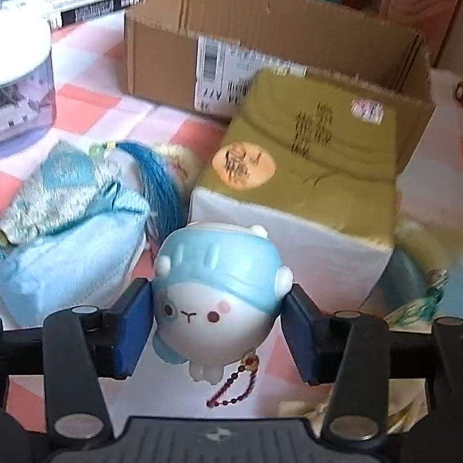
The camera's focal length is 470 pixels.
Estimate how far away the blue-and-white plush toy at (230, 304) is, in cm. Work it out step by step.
Physical span ≈ 3.5 cm
Endpoints: (154, 299), (279, 308)
Span in the image = √((279 - 154)² + (308 - 299)²) = 125 px
Distance = focal length × physical span / span in the image = 470 × 3.5 / 125 = 13.2 cm
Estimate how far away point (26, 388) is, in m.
0.181
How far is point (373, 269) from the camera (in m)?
0.204
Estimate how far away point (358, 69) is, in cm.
41.5
